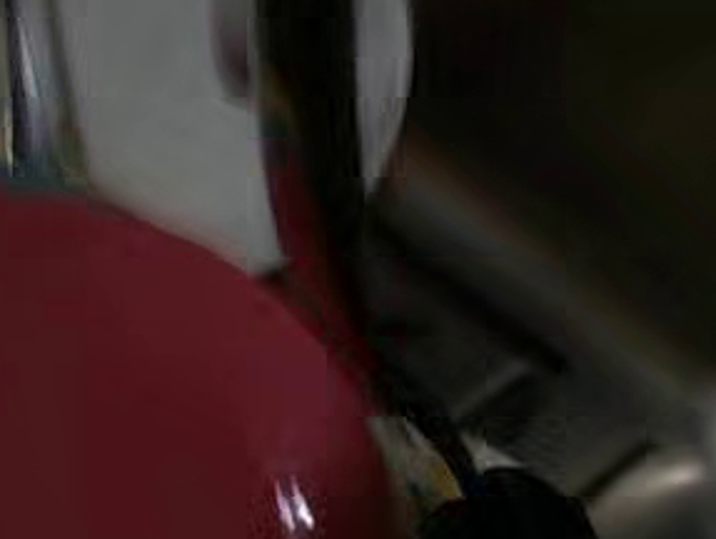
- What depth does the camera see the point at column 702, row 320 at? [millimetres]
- Approximately 416 mm.
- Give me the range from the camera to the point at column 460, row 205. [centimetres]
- About 41.8 cm.
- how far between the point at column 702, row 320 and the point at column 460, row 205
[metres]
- About 0.112 m apart.
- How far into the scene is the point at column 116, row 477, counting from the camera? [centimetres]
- It's about 20.8 cm away.
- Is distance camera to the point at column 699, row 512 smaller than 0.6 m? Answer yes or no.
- Yes.
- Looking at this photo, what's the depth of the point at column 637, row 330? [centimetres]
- 43.0 cm.
